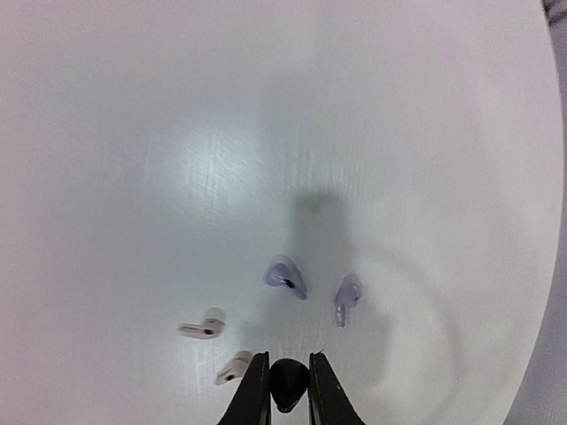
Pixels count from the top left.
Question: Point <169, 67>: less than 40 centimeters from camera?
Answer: yes

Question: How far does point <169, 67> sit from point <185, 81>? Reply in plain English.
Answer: Roughly 1.7 centimeters.

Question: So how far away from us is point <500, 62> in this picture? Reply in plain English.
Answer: It's roughly 19.5 centimeters from the lens.

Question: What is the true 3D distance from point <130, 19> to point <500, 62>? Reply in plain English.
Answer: They're about 30.5 centimeters apart.

